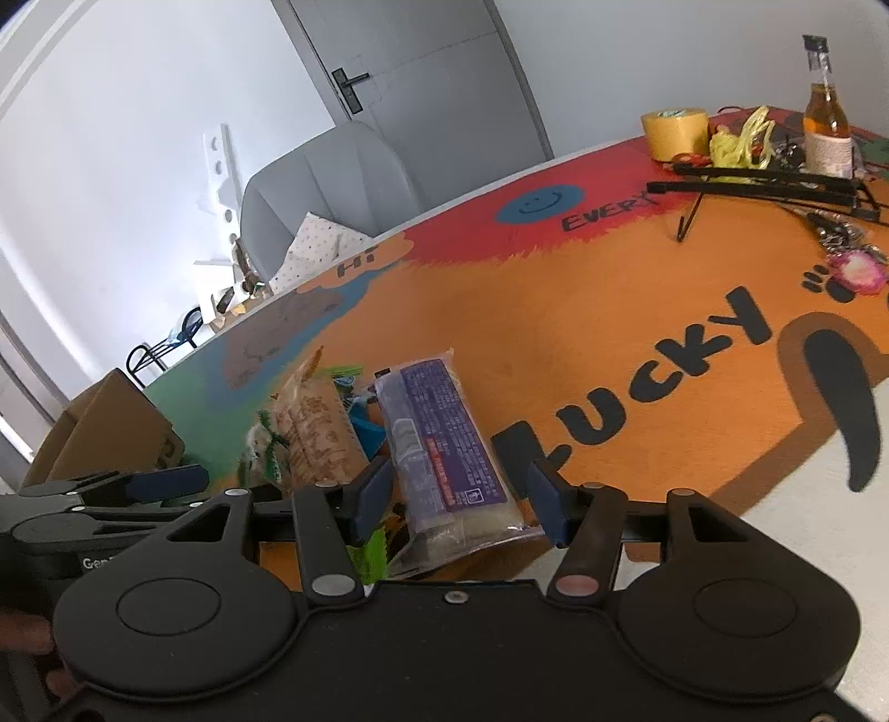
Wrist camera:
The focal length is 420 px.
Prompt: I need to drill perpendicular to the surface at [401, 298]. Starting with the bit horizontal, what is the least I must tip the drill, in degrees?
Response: 90 degrees.

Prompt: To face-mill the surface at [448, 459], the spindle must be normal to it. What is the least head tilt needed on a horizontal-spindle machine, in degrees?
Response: 73 degrees.

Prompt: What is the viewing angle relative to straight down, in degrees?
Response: 54 degrees.

